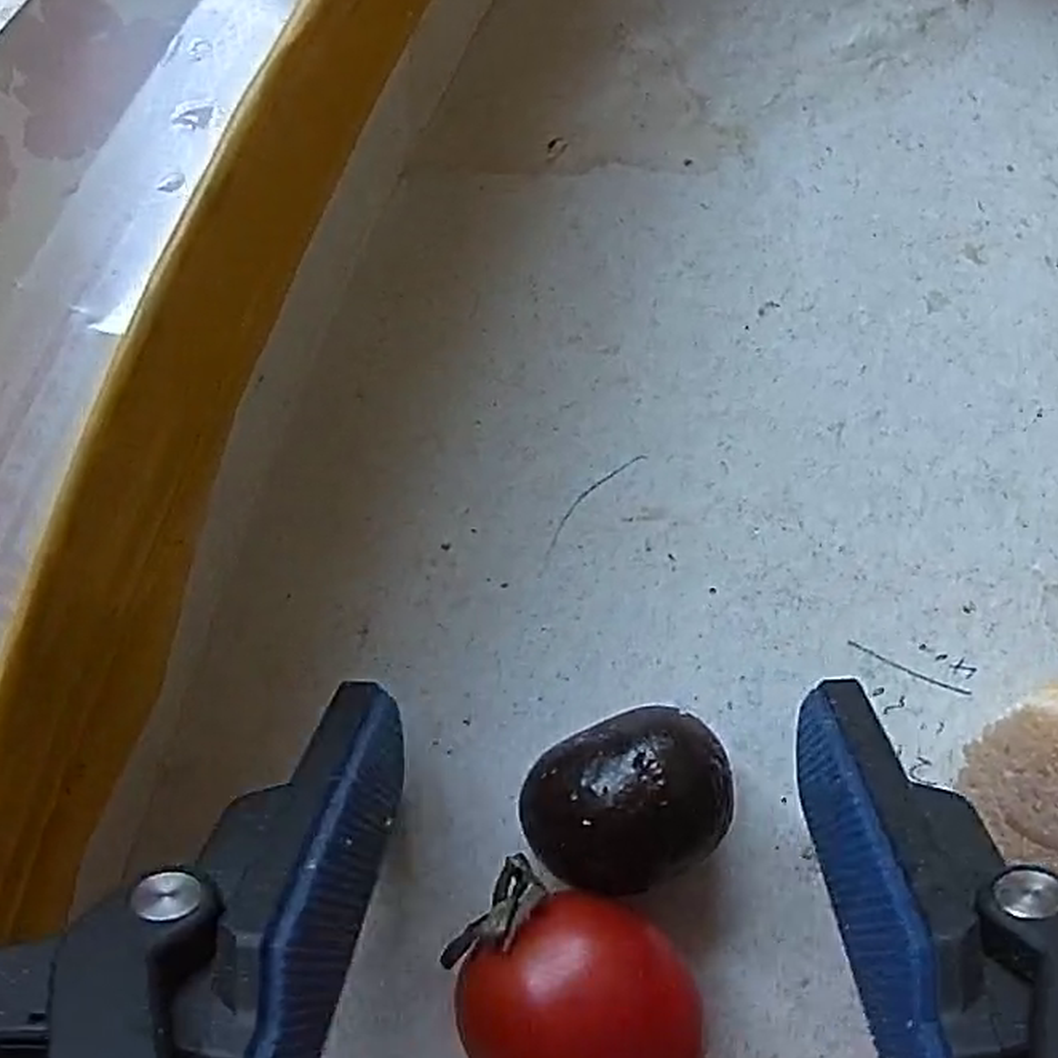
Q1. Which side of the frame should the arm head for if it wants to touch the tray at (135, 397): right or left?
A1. left

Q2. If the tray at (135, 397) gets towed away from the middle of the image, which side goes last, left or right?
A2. right

